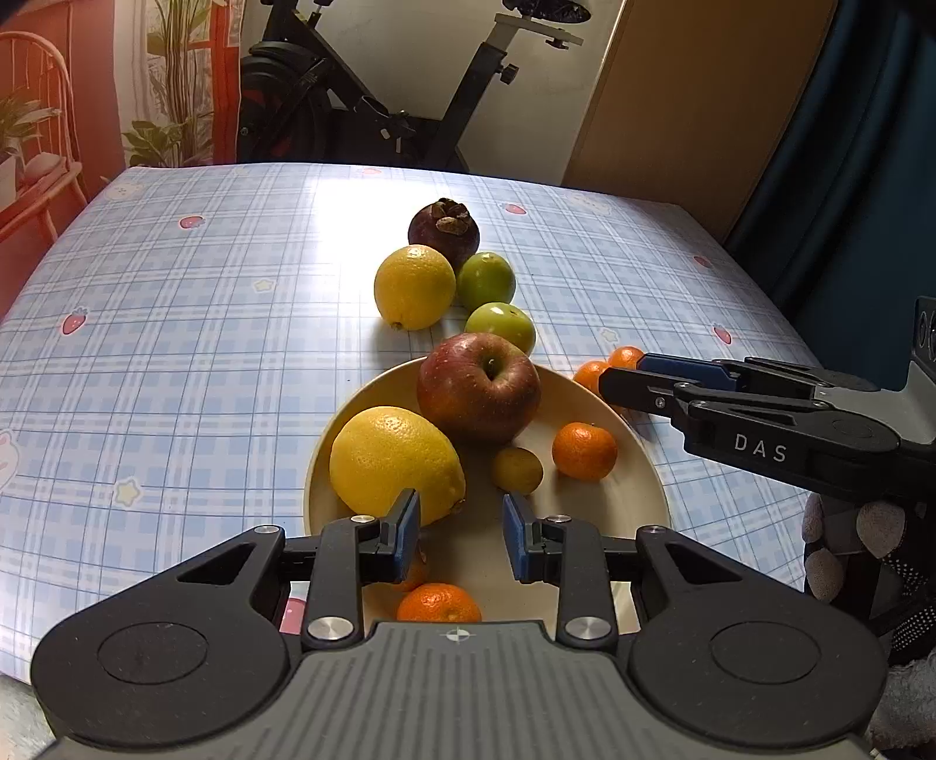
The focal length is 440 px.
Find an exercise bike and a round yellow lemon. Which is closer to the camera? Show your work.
Exercise bike: at (291, 72), depth ≈ 85.6 cm
Round yellow lemon: at (388, 449), depth ≈ 18.5 cm
Depths: 18.5 < 85.6
Closer to the camera: round yellow lemon
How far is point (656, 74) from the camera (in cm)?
49.1
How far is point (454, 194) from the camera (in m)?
0.47
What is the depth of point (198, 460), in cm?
21.7
